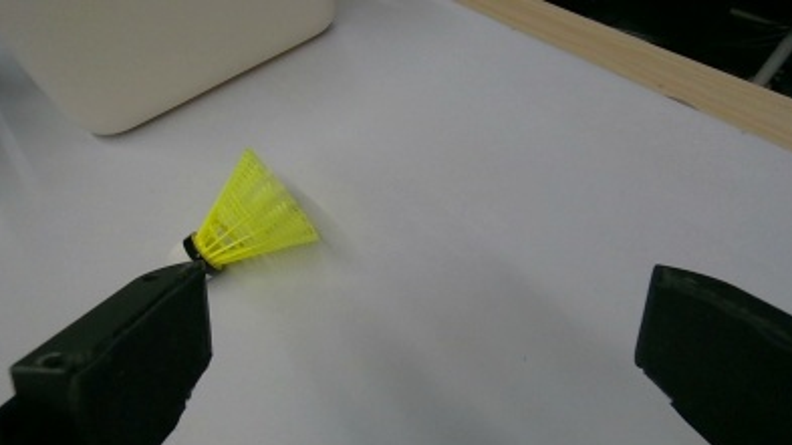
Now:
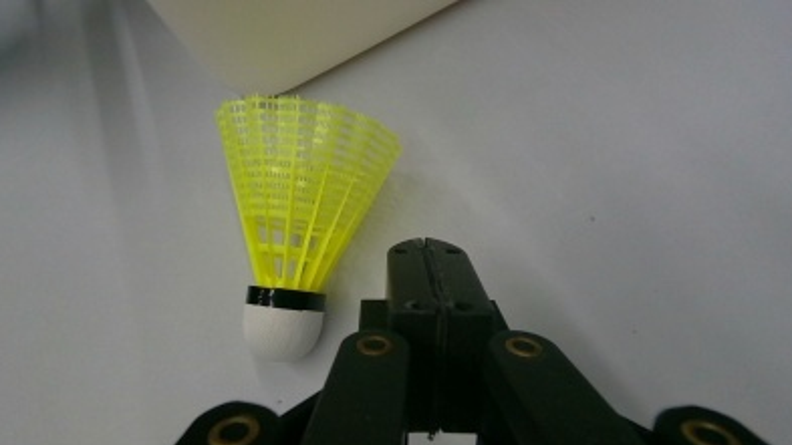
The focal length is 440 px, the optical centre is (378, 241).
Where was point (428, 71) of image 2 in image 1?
[215, 113]
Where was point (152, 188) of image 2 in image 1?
[29, 193]
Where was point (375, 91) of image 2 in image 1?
[184, 125]
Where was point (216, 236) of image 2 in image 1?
[83, 211]
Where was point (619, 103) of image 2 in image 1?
[314, 119]
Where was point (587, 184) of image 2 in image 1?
[297, 155]
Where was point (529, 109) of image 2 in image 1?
[270, 126]
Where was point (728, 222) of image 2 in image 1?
[357, 162]
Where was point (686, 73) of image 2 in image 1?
[344, 104]
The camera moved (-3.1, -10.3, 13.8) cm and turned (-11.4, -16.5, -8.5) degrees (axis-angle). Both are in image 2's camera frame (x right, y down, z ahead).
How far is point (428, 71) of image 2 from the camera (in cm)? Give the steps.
Same point in image 1: (215, 113)
Lens distortion: small
With the camera's turn undone = (215, 113) rotated by (11.4, 16.5, 8.5) degrees = (368, 7)
Shift in y = 7 - 71 = -64 px
Pixels from centre = 7 - 241 = -234 px
Depth = (focal length × move down - pixels from centre × move ahead) / shift = (440 × (-10.3) - (-234) × 13.8) / (-64) = (-4532 - (-3229.2)) / (-64) = -1302.8 / (-64) = 20.4 cm
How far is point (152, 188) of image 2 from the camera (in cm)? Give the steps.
Same point in image 1: (29, 193)
Lens distortion: small
With the camera's turn undone = (29, 193) rotated by (11.4, 16.5, 8.5) degrees = (205, 79)
Shift in y = 79 - 188 = -109 px
Pixels from centre = 79 - 241 = -162 px
Depth = (focal length × move down - pixels from centre × move ahead) / shift = (440 × (-10.3) - (-162) × 13.8) / (-109) = (-4532 - (-2235.6)) / (-109) = -2296.4 / (-109) = 21.1 cm
